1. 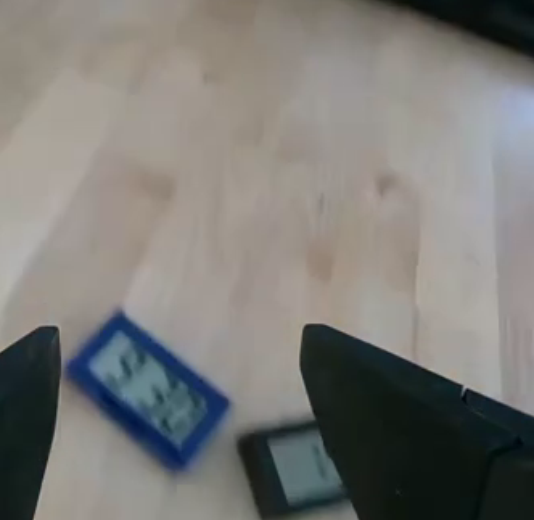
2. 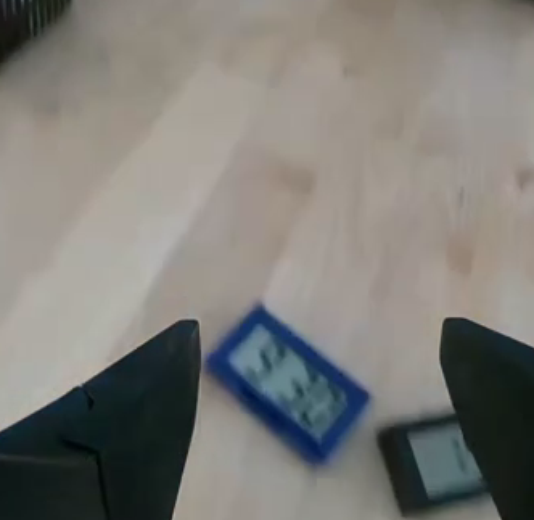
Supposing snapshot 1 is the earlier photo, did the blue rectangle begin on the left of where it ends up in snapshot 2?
yes
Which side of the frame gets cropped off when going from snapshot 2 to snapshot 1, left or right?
left
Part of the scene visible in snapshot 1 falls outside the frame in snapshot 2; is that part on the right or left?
right
